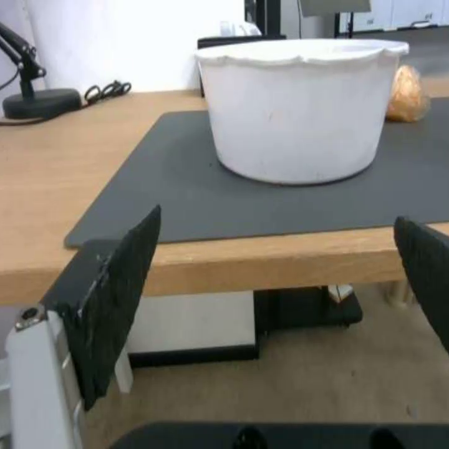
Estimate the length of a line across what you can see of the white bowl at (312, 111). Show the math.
Actual span ≈ 18.5 cm
Opposite edges: (209, 111), (385, 111)
Apparent span = 385 - 209 = 176 px
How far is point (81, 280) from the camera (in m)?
0.086
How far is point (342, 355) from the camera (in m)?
1.171
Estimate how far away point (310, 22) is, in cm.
270.1
